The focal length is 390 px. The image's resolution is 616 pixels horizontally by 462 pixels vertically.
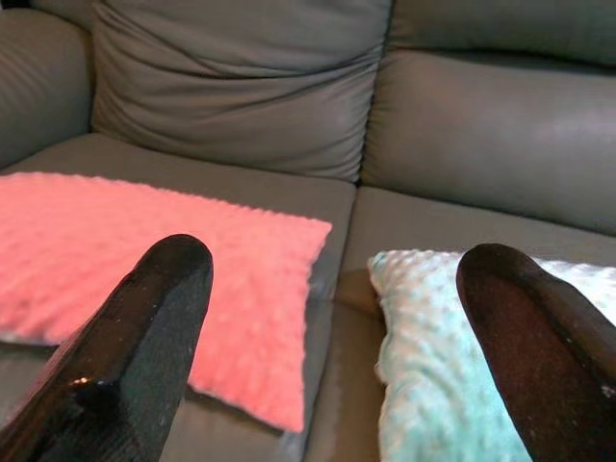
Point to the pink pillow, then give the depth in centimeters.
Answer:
(106, 233), 39.8 centimeters

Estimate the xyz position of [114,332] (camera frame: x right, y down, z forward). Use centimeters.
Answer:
(-3.2, 1.6, 6.3)

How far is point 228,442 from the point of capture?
348 mm

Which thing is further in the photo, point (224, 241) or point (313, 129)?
point (313, 129)

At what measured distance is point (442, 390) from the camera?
1.008 ft

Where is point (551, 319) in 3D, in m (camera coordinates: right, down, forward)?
(0.043, 0.016, 0.070)

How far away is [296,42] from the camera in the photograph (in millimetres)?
682

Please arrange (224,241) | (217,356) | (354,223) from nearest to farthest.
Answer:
1. (217,356)
2. (224,241)
3. (354,223)

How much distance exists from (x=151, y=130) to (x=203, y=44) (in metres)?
0.194

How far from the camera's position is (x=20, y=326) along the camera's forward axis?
0.351 m

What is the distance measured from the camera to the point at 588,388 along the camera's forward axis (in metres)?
0.061

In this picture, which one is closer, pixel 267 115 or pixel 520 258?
pixel 520 258

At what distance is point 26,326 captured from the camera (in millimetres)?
350

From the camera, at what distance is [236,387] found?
0.336 meters

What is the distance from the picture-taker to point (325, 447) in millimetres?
356

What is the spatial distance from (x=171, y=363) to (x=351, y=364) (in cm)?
37.5

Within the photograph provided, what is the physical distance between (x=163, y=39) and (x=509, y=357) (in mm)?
777
